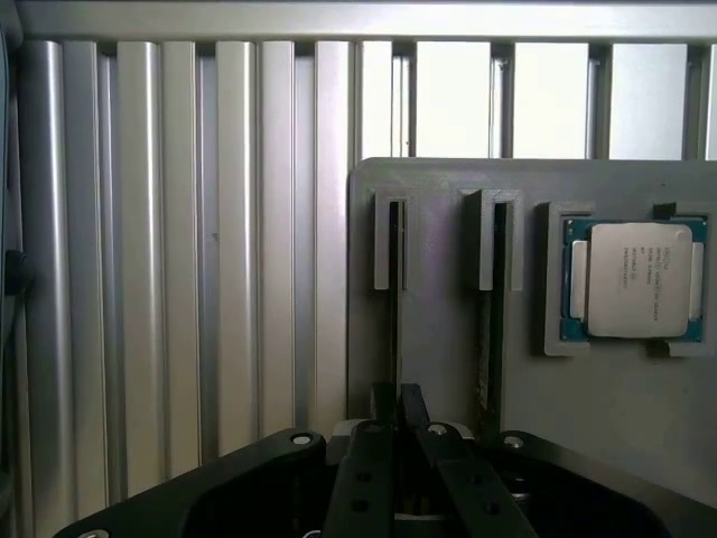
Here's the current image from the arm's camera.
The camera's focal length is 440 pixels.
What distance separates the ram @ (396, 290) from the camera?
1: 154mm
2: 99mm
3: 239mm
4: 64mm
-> 1
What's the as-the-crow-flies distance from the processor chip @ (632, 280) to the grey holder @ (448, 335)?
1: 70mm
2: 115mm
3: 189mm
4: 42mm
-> 1
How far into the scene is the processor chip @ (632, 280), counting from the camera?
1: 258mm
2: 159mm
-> 2
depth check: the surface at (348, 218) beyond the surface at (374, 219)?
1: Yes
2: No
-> 1
